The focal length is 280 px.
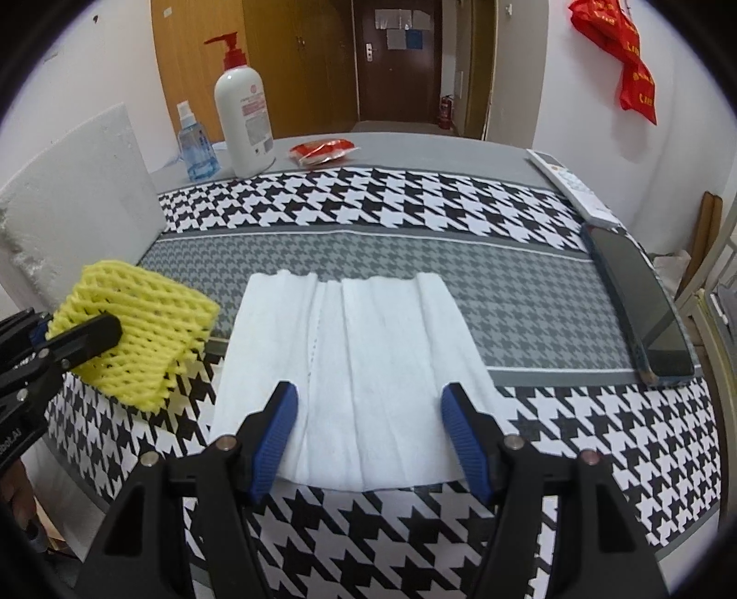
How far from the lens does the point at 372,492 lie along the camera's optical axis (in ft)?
0.331

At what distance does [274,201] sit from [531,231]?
0.242m

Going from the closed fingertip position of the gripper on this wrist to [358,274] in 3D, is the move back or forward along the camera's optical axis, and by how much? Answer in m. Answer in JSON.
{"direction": "forward", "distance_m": 0.050}

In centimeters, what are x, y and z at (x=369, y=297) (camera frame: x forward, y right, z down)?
(16.3, 0.0, -0.9)

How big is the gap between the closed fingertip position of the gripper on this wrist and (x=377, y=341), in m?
0.027

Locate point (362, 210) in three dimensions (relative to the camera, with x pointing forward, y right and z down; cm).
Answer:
(22.8, -0.6, -8.7)

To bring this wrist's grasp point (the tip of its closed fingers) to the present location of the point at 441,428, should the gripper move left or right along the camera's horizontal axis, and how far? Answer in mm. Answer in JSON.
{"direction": "right", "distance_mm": 31}

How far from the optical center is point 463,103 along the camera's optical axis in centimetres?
212.0

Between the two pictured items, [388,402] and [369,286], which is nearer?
[388,402]

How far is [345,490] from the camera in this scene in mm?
101

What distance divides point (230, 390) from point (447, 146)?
392mm

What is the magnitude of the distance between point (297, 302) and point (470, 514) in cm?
14.2

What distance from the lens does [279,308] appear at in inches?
6.23

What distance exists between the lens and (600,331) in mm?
142

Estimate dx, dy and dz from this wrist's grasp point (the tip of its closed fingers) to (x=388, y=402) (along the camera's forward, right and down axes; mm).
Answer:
(-5, 8, 4)

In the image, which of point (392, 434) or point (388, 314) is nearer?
point (392, 434)

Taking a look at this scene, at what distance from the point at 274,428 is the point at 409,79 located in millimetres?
3861

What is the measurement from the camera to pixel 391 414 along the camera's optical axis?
0.121 meters

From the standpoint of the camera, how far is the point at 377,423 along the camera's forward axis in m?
0.118

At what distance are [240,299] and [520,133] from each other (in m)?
1.440

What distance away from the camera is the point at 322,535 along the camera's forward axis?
88mm

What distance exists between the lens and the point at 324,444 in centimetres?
11.2

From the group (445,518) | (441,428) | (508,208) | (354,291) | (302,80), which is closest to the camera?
(445,518)

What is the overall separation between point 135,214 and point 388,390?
0.284m

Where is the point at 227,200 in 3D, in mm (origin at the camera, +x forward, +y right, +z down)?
(268, -158, -126)

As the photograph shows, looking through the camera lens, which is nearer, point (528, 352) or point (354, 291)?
point (528, 352)

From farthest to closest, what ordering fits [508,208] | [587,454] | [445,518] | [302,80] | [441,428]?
[302,80], [508,208], [441,428], [445,518], [587,454]
